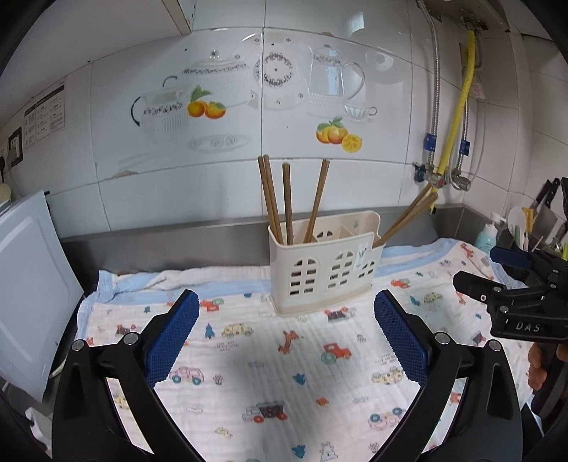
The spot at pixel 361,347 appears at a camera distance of 0.286 meters.
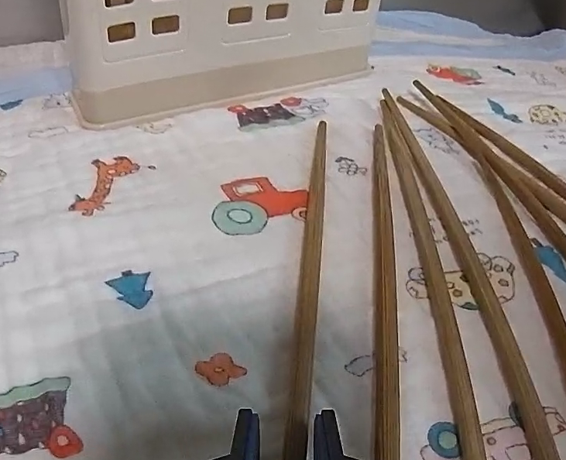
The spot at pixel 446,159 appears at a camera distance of 0.243 meters.
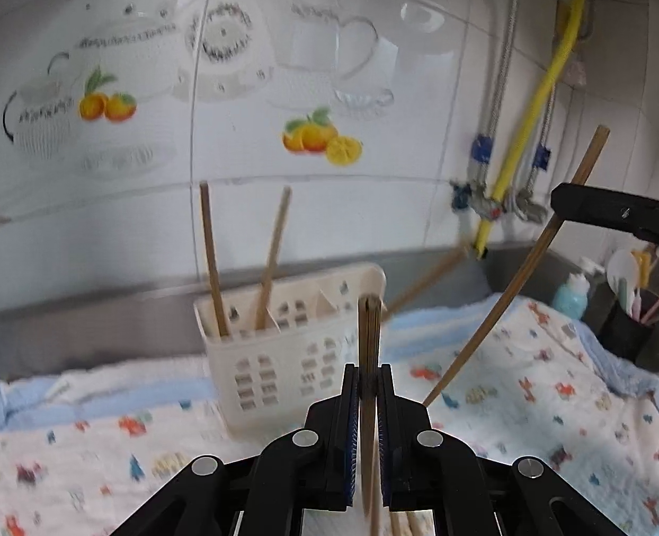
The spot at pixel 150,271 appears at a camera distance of 0.343 meters.
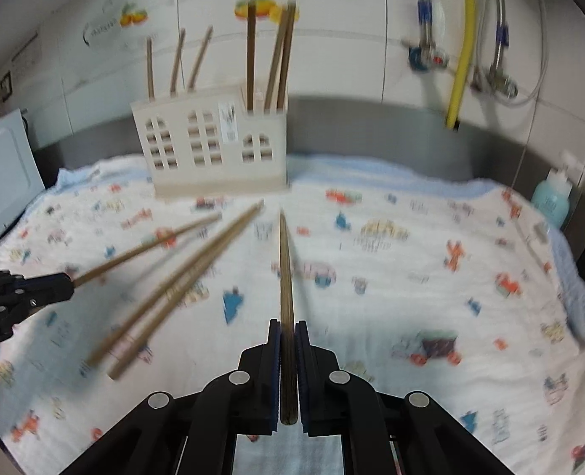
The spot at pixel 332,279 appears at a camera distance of 0.218 meters.
